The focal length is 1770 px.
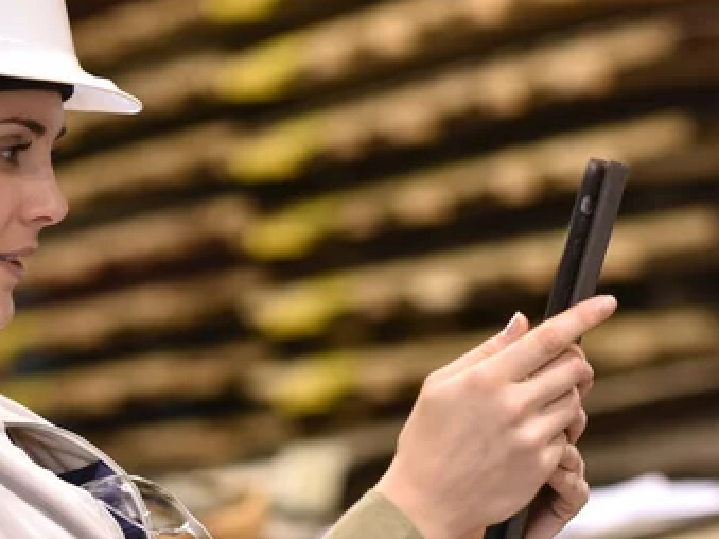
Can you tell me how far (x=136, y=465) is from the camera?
601 centimetres

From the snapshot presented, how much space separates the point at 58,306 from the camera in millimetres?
6323

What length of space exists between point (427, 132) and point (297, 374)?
2.82 feet

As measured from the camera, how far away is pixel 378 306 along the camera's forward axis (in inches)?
191

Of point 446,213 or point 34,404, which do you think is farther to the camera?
point 34,404

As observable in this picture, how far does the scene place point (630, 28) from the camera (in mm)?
4103

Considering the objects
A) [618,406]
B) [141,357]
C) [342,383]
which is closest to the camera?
[618,406]

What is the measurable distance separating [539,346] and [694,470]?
2.74m

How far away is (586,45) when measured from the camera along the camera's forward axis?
4.15 meters

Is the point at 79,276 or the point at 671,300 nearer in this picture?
the point at 671,300

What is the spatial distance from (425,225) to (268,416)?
935 mm

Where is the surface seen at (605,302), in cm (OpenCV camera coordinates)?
(17, 2, 120)

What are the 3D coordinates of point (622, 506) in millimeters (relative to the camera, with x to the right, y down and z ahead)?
(490, 441, 3332)

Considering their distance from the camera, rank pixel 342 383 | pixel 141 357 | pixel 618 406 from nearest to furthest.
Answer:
pixel 618 406
pixel 342 383
pixel 141 357

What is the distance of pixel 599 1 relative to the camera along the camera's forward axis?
418 centimetres

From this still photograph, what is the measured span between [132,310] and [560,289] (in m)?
4.56

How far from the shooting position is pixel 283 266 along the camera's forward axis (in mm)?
5319

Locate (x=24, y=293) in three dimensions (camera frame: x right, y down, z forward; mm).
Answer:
(-1259, 92, 6607)

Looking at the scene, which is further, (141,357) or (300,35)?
(141,357)

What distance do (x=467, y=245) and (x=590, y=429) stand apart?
3.01 feet

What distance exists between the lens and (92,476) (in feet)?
4.56

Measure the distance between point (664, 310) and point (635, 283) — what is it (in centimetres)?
23

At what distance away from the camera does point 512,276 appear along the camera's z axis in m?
4.41
